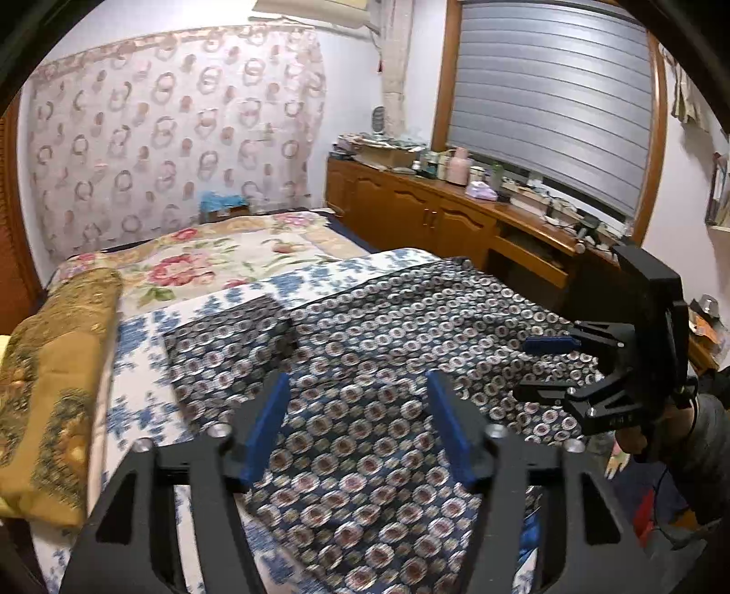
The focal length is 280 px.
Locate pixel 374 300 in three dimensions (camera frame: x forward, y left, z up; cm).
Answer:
(33.9, -2.0, 1.0)

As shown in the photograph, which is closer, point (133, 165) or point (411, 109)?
point (133, 165)

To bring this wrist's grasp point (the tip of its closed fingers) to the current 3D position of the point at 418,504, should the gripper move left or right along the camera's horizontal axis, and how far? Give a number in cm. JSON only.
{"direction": "right", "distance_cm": 4.0}

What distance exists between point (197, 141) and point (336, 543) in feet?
6.542

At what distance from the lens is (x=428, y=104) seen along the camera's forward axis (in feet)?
5.051

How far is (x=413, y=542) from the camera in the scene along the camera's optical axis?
0.416ft

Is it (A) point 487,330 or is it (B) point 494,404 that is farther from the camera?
(A) point 487,330

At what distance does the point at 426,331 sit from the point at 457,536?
217 millimetres

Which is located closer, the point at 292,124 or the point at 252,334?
the point at 252,334

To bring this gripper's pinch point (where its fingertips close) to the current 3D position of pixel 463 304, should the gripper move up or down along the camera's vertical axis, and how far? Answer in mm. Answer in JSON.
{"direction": "up", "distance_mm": 40}

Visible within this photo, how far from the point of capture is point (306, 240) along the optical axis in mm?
1163

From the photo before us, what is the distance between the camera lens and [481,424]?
8.2 cm

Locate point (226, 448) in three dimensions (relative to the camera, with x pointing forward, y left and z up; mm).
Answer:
(70, 39, -41)

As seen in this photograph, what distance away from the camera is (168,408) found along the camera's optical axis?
0.627ft

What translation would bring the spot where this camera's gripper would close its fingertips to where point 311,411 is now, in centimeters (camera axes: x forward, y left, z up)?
(7.8, 3.6, -4.4)

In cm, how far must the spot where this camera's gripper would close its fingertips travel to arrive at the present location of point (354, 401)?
9.8

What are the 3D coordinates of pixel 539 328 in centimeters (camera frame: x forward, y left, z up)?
(31.0, -23.3, -2.5)

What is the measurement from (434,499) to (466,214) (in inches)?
53.59

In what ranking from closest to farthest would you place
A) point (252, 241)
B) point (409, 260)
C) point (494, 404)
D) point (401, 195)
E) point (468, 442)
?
point (468, 442)
point (494, 404)
point (409, 260)
point (252, 241)
point (401, 195)

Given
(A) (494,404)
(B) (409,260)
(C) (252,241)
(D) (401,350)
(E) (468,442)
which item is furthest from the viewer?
(C) (252,241)

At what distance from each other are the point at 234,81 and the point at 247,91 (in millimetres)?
122

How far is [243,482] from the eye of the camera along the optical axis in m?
0.062

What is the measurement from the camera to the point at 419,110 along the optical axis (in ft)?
5.302

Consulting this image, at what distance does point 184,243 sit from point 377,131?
170.4 cm

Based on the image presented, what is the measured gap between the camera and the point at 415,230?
157.0 centimetres

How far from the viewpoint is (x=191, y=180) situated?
1473 millimetres

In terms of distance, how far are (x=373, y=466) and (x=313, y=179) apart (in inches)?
85.46
